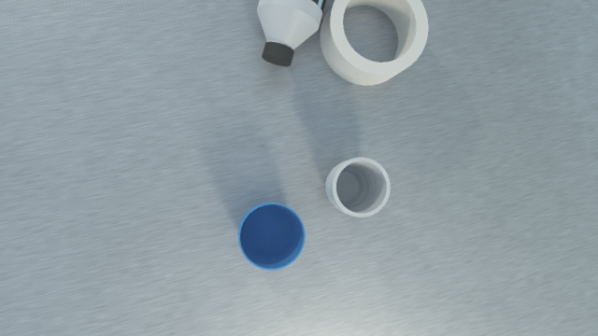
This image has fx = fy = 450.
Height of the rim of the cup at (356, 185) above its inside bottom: 0.063 m
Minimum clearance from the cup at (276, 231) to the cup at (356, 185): 0.035 m
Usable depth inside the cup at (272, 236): 0.047 m
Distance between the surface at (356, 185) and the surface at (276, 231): 0.099 m
